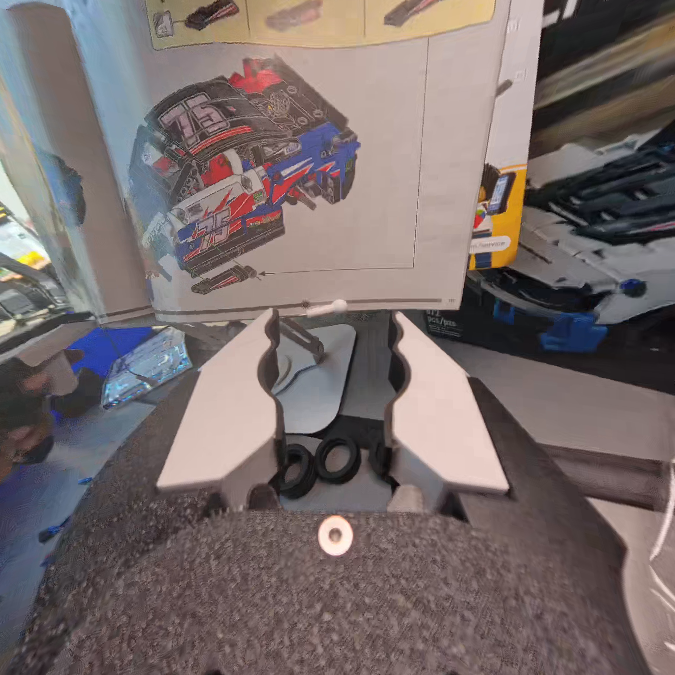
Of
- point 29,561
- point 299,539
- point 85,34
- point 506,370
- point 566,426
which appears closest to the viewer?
point 299,539

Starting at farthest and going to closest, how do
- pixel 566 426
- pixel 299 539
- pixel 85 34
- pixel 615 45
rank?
1. pixel 566 426
2. pixel 85 34
3. pixel 615 45
4. pixel 299 539

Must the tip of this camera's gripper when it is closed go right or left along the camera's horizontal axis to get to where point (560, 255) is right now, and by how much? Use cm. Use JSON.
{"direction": "right", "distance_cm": 14.6}

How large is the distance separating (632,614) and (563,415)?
115mm

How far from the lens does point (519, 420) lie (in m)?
0.234

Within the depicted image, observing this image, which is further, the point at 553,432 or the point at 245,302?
the point at 553,432

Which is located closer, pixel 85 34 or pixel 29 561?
pixel 85 34

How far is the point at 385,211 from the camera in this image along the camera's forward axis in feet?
0.536

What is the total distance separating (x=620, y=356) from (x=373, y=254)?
0.659ft

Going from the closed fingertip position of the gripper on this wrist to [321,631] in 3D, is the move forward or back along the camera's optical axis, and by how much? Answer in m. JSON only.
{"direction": "back", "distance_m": 0.113}

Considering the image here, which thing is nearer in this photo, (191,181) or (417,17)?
(417,17)

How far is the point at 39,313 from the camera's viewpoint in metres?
3.477

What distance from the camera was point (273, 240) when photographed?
0.572 feet

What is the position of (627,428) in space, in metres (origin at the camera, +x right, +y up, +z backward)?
(0.207, -0.065, -0.202)

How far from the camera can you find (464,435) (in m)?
0.072

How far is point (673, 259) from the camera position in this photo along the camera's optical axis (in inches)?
5.98

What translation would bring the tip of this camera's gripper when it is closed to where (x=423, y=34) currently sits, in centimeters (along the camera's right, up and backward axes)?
(4.0, 12.6, 2.1)

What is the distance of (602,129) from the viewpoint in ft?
0.443

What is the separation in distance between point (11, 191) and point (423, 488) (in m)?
3.295

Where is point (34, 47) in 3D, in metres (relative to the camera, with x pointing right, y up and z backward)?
(-0.188, 0.181, -0.176)

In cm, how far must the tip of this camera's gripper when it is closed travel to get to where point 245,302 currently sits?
7.0

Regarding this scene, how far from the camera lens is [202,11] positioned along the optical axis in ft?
0.470

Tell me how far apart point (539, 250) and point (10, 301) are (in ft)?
16.911

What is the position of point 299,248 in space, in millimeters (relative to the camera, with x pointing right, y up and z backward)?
(-24, 55, -175)

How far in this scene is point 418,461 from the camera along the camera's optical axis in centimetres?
6.7

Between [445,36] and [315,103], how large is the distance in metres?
0.065

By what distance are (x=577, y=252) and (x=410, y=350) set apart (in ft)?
0.511
